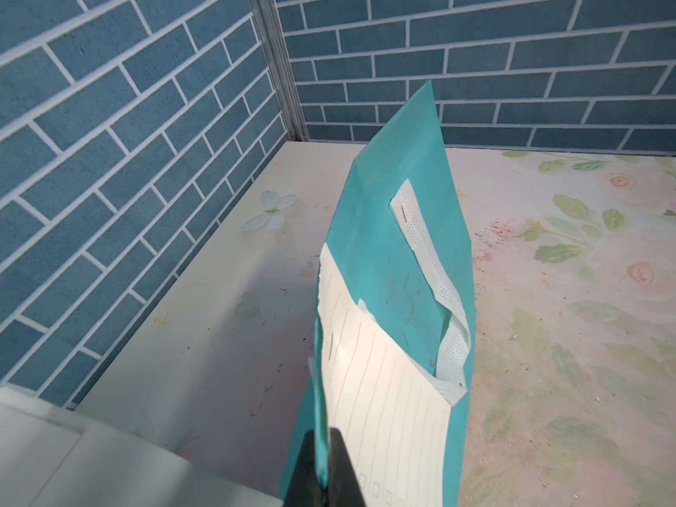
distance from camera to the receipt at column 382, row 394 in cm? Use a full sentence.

As far as I can tell, the receipt at column 382, row 394 is 13 cm from the camera.

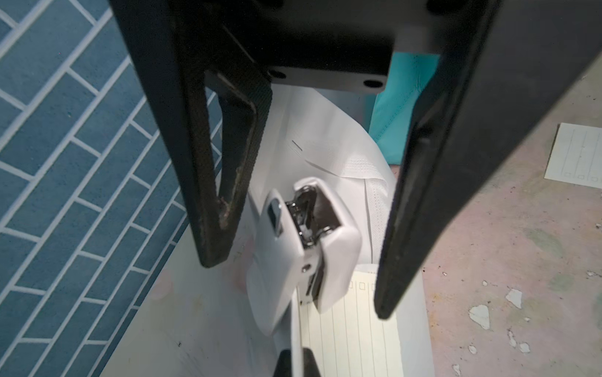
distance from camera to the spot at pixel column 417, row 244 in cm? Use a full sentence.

As far as I can tell, the spot at pixel column 417, row 244 is 7 cm from the camera.

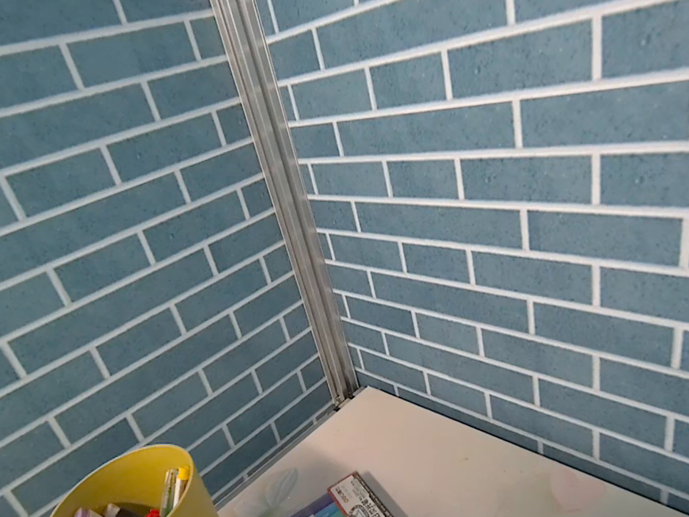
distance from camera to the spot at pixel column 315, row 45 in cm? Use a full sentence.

As far as I can tell, the spot at pixel column 315, row 45 is 55 cm from the camera.

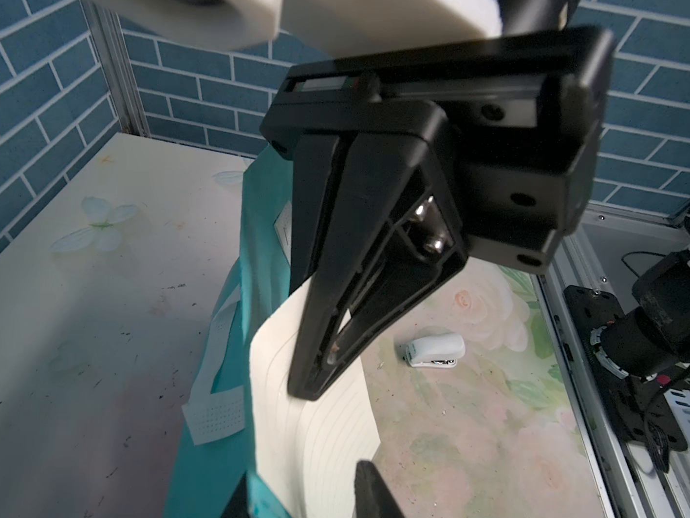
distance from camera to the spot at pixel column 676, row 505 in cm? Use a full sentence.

As far as I can tell, the spot at pixel column 676, row 505 is 35 cm from the camera.

